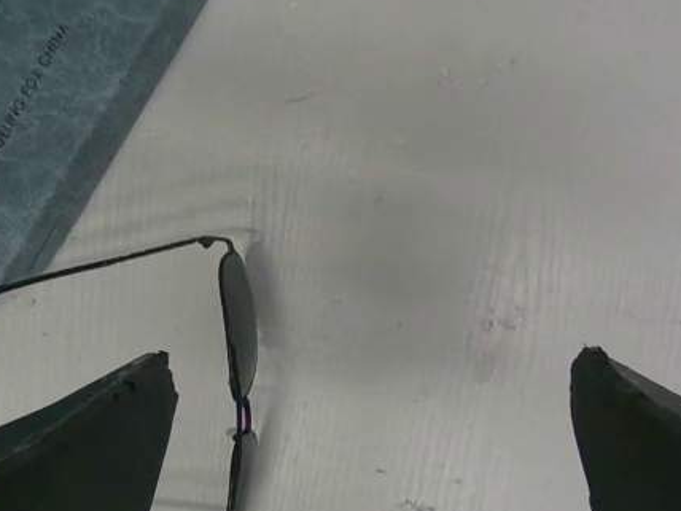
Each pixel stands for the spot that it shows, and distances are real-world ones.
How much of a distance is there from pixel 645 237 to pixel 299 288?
15.8 centimetres

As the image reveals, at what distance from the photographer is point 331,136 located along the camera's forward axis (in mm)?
311

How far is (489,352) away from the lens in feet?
1.024

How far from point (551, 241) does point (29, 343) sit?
0.817ft

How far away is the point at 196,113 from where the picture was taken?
315 mm

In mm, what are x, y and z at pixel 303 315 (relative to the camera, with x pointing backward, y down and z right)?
(-319, 28, -17)

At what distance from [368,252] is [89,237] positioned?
5.10 inches

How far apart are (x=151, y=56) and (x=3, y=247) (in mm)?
101

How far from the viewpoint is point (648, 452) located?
10.3 cm

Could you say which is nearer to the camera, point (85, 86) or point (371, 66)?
point (85, 86)

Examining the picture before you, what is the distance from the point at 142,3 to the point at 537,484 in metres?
0.271

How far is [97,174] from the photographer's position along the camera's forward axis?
0.313m

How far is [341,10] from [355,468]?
0.687 feet

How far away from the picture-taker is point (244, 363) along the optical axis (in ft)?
0.926

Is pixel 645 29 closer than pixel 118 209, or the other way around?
pixel 645 29

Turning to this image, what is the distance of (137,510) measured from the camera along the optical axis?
0.126 meters

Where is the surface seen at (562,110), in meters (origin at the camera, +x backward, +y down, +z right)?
(-0.300, -0.064, 0.098)

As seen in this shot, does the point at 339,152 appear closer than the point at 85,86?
No

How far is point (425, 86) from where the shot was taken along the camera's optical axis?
12.01 inches

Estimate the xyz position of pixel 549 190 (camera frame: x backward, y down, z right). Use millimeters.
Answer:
(-304, -29, 94)

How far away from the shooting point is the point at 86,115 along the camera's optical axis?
0.935 feet
